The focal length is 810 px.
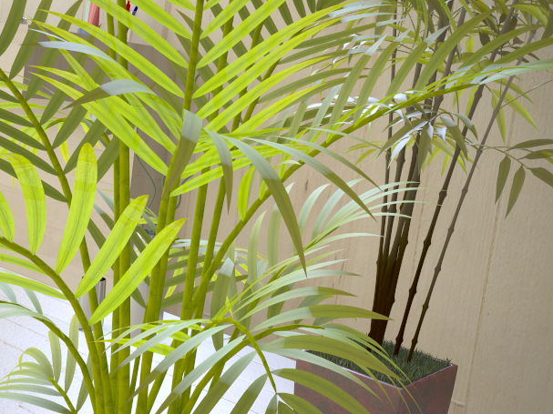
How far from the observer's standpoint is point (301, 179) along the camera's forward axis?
2.11 m

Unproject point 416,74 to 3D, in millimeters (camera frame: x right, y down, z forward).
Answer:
(234, -222, 1350)

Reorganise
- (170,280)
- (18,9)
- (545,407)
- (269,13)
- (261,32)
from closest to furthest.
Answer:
(269,13) < (18,9) < (170,280) < (545,407) < (261,32)

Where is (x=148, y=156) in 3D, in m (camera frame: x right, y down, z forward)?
(-0.10, -0.04, 0.62)

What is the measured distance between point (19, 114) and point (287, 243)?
1.05 meters

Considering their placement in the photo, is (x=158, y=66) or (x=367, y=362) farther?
(x=158, y=66)

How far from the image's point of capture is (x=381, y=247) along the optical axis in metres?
1.35

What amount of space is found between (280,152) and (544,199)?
4.06ft

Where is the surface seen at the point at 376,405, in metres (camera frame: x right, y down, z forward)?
(0.15, 0.31, 1.26)

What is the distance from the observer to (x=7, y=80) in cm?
79

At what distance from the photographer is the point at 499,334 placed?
1810 mm

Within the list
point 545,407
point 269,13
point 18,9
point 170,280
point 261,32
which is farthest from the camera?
point 261,32

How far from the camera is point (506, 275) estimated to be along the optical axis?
1797 millimetres

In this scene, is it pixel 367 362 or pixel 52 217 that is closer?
pixel 367 362

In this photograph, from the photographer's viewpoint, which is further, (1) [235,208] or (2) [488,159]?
(1) [235,208]

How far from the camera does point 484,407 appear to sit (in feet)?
6.03

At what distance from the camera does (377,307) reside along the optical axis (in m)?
1.30

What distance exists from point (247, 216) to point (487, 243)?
1144mm

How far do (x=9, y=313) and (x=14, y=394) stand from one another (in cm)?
20

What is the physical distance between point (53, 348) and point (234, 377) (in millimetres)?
461

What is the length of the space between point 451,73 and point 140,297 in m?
0.68

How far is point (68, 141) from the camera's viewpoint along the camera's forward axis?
2.44 m

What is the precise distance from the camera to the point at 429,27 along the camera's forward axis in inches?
45.1
